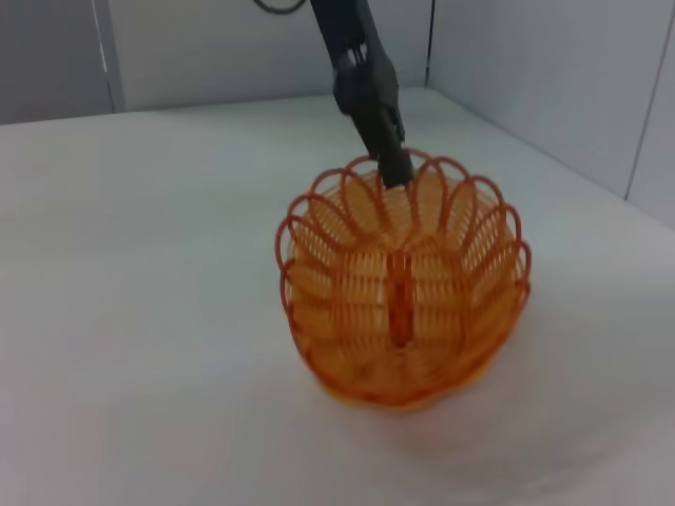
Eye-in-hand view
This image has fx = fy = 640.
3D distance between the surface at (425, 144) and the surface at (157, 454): 452mm
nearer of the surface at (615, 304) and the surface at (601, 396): the surface at (601, 396)
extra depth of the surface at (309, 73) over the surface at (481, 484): 500mm
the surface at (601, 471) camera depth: 299mm
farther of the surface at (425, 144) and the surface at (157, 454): the surface at (425, 144)
